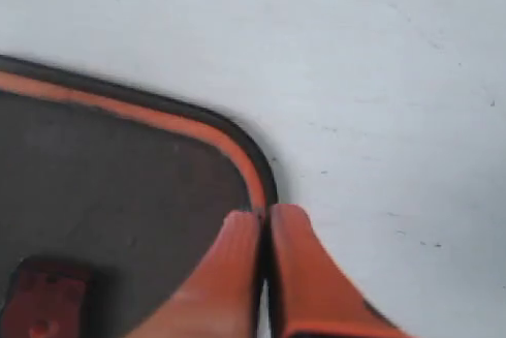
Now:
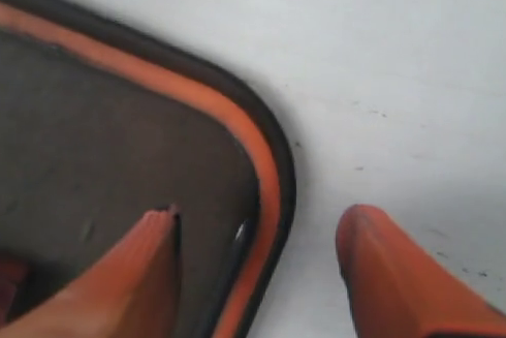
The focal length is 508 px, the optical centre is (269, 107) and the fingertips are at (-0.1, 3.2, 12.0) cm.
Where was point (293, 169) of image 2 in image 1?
[272, 178]
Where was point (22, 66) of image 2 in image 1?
[74, 127]
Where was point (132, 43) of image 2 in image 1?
[146, 100]
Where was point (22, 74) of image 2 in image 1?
[74, 132]
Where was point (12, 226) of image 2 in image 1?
[77, 241]
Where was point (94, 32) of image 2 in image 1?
[120, 96]
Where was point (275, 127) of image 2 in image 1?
[254, 148]
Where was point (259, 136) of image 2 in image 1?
[244, 156]
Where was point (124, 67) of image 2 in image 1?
[142, 116]
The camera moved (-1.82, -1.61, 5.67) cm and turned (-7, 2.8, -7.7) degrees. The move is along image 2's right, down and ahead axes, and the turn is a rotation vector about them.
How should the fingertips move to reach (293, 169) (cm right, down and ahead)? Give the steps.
Match in image 1: (272, 178)
Lens distortion: small
Corrected for the turn = (272, 178) rotated by (7, -2.8, 7.7) degrees = (242, 114)
Shift in y = 114 - 169 = -55 px
Pixels from centre = 114 - 107 = 7 px
Depth = (focal length * move down - pixels from centre * move ahead) / shift = (508 * (-1.61) - 7 * 5.67) / (-55) = (-817.88 - 39.69) / (-55) = -857.57 / (-55) = 15.6 cm
Right of the camera = (x - centre x) * depth / focal length = (293 - 269) * 15.6 / 508 = 0.7 cm
Down from the camera = (y - centre y) * depth / focal length = (169 - 107) * 15.6 / 508 = 1.9 cm
Offset = (right, down, depth) - fingertips = (0.7, 1.9, 15.6) - (-0.1, 3.2, 12.0) = (0.8, -1.3, 3.6) cm
Between the fingers? no
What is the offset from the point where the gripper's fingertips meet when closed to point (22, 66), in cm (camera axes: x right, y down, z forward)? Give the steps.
Match in image 1: (74, 127)
Lens distortion: small
Corrected for the turn = (74, 127) rotated by (7, -2.8, 7.7) degrees = (47, 36)
Shift in y = 36 - 66 = -30 px
Pixels from centre = 36 - 107 = -71 px
Depth = (focal length * move down - pixels from centre * move ahead) / shift = (508 * (-1.61) - (-71) * 5.67) / (-30) = (-817.88 - (-402.57)) / (-30) = -415.31 / (-30) = 13.8 cm
Right of the camera = (x - centre x) * depth / focal length = (22 - 269) * 13.8 / 508 = -6.7 cm
Down from the camera = (y - centre y) * depth / focal length = (66 - 107) * 13.8 / 508 = -1.1 cm
Offset = (right, down, depth) - fingertips = (-6.7, -1.1, 13.8) - (-0.1, 3.2, 12.0) = (-6.6, -4.3, 1.8) cm
Between the fingers? no
